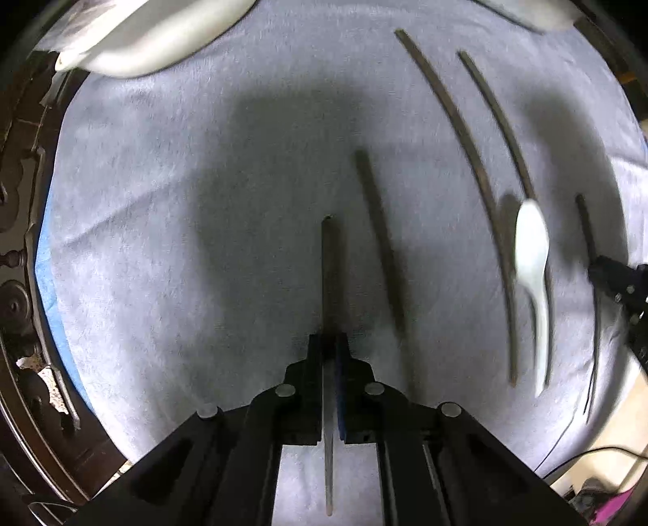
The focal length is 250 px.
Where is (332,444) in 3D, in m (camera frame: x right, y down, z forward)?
(0.006, 0.112, 0.139)

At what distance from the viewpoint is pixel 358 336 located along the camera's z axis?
0.13 m

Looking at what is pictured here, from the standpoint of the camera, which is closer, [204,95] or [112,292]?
[204,95]

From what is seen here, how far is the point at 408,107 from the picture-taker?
10.9cm

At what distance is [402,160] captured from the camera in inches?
4.52

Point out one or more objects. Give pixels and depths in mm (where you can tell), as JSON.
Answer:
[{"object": "white plastic spoon", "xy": [532, 259]}, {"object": "grey towel", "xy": [182, 202], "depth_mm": 127}, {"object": "dark chopstick", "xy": [327, 278], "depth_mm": 127}]

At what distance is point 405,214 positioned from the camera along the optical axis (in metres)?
0.12

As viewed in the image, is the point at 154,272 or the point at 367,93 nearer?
the point at 367,93

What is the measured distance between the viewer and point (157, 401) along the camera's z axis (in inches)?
6.05

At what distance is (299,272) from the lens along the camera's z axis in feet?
0.42

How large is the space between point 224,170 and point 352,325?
11.1 cm

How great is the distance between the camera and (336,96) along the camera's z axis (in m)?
0.11

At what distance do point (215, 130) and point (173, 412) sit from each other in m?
0.21

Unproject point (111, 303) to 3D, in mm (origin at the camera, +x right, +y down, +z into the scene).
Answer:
(-168, 21, 143)

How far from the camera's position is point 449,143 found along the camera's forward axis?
4.34 inches

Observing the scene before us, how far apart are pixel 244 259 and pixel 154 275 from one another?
0.227 ft

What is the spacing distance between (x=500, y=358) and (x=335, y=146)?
0.16 meters
